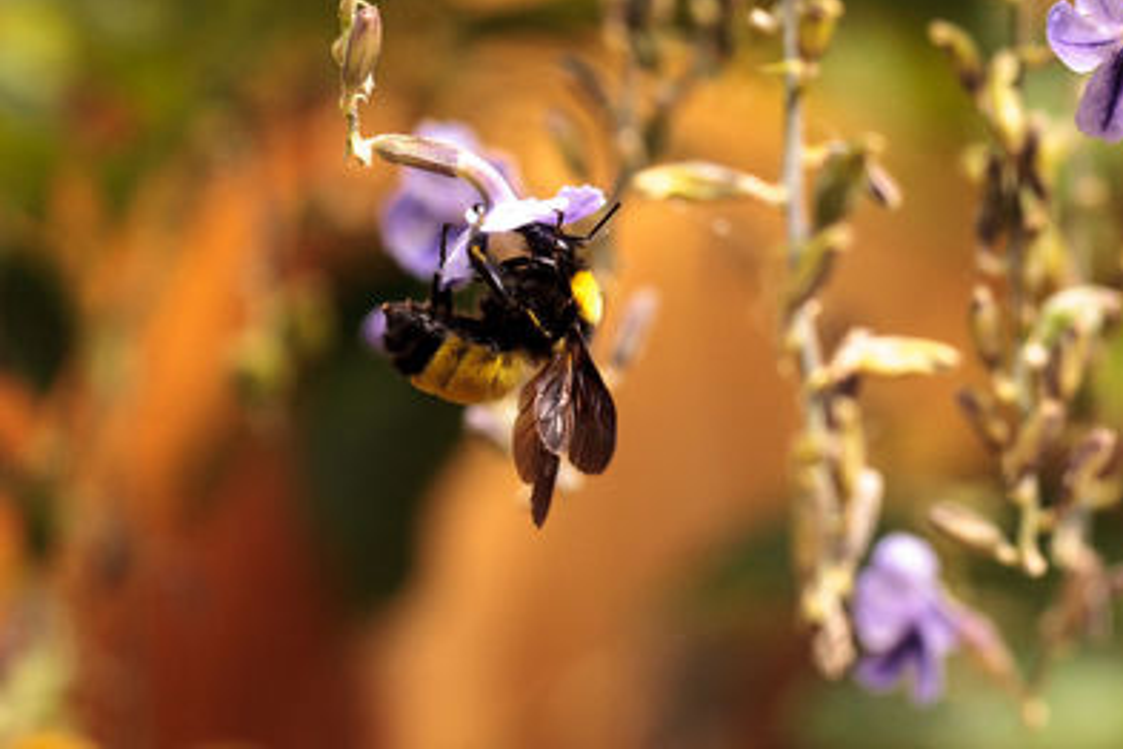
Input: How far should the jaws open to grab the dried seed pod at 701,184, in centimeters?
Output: Roughly 0.3 cm
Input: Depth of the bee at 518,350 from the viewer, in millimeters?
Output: Roughly 200 mm
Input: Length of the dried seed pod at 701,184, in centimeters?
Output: Roughly 1.1 cm
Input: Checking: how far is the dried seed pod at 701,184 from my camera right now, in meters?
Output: Roughly 0.206 m
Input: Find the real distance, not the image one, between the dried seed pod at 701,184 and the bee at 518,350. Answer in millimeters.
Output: Roughly 19 mm
